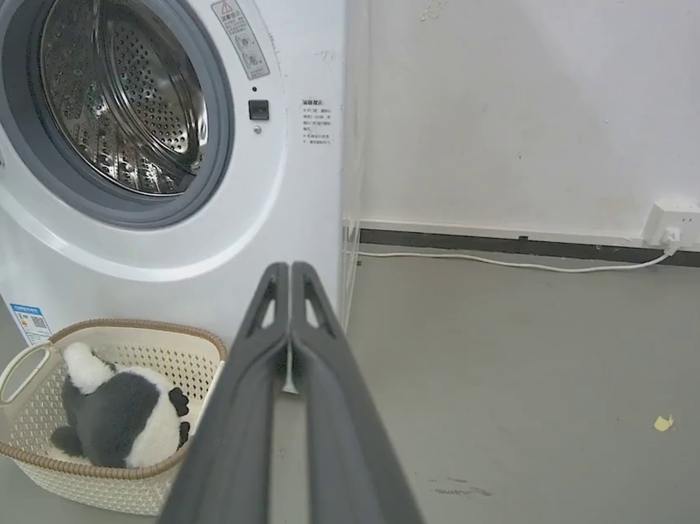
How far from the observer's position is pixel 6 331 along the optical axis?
772 millimetres

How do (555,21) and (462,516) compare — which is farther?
(555,21)

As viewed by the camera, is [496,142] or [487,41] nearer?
[487,41]

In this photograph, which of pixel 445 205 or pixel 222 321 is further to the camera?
pixel 445 205

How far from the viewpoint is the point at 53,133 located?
53.0 cm

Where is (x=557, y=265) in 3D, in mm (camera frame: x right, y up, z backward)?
(483, -7, -1049)

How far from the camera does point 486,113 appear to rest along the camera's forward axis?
909mm

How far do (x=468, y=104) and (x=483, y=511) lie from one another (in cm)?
74.3

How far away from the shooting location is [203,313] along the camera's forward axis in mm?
588

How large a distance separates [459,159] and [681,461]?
650 millimetres

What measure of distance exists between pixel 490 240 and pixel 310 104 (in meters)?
0.77

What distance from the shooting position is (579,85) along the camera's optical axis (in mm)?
870

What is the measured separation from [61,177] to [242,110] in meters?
0.30

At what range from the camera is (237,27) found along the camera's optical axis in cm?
39.0

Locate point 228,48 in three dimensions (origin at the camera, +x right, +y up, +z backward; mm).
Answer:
(-125, 223, -402)

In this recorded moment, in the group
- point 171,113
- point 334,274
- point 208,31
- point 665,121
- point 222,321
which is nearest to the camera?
point 208,31

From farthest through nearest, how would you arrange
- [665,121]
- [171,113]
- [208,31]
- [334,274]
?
1. [665,121]
2. [171,113]
3. [334,274]
4. [208,31]

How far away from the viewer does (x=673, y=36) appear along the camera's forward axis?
81.0cm

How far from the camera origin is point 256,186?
0.48 meters

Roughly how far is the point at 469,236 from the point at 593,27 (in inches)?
18.89

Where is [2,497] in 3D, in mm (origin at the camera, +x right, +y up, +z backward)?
(-493, -342, -505)

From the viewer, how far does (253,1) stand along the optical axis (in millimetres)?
367

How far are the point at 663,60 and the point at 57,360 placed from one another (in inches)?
47.08
